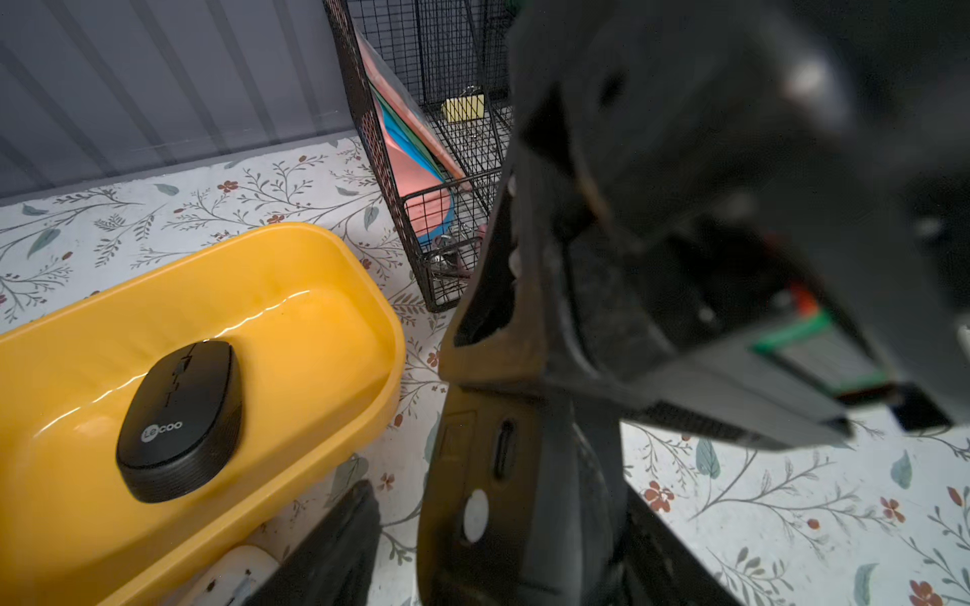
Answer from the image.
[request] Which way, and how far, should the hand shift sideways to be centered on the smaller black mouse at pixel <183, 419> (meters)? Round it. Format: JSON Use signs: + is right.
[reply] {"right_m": -0.18}
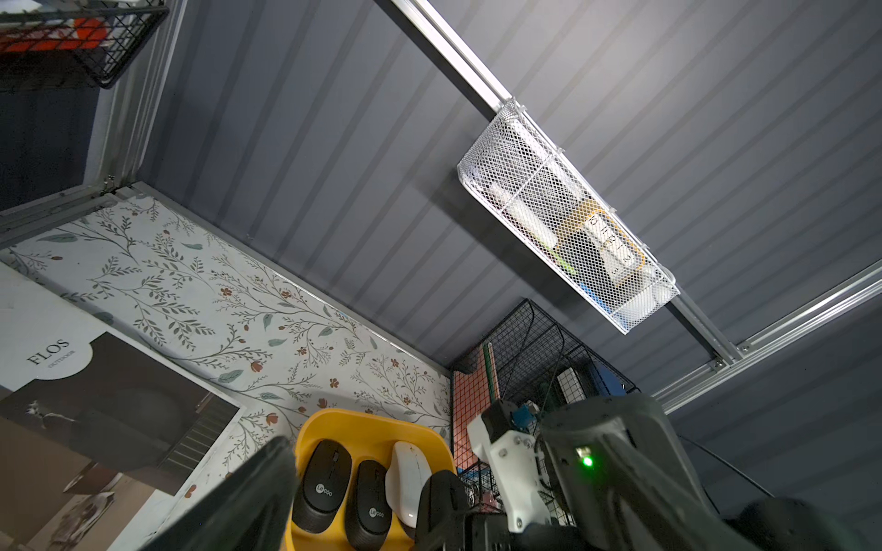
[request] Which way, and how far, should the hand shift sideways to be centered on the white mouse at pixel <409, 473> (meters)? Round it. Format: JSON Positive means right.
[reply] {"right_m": -0.04}
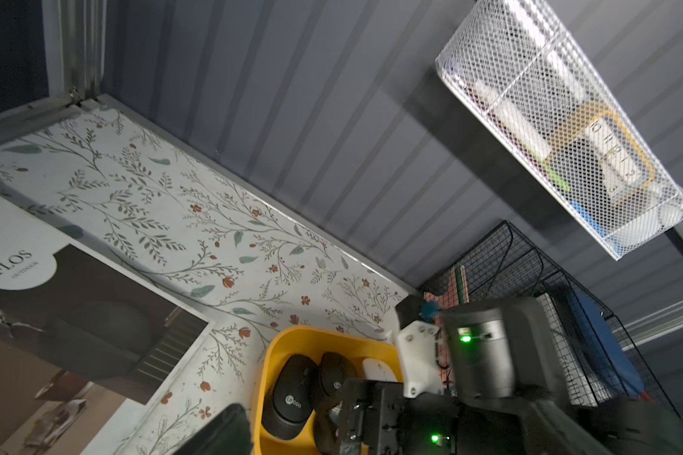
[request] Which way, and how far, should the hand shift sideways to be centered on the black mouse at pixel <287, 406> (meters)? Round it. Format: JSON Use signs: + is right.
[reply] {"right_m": -0.11}
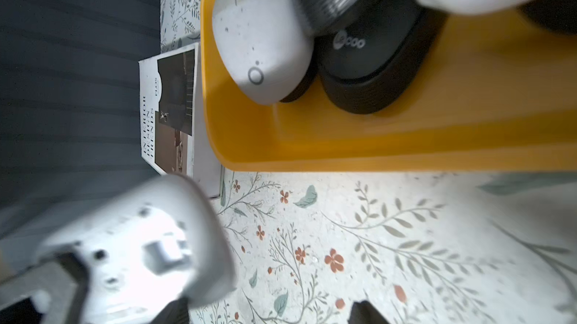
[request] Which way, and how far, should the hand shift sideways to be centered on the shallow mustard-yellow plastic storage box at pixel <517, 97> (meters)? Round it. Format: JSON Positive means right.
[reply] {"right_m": 0.10}
